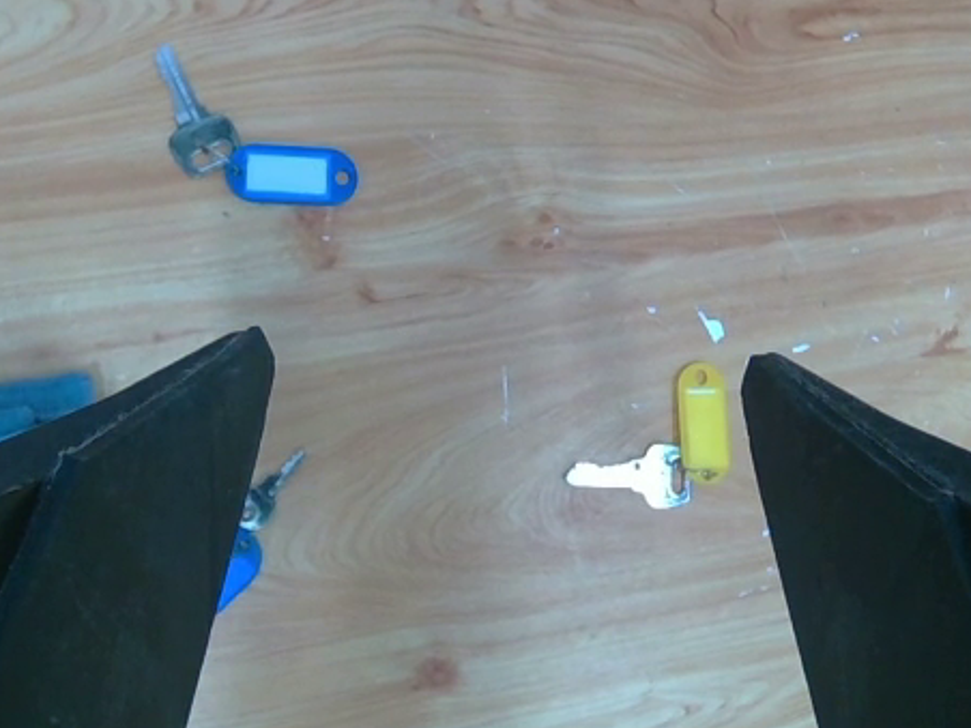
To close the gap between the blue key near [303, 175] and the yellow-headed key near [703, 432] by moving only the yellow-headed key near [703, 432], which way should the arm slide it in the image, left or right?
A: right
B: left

B: left

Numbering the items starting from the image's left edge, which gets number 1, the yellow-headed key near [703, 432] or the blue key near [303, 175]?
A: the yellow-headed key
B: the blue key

B: the blue key

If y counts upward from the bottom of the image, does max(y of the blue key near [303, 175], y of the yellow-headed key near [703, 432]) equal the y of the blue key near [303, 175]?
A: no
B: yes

B: yes

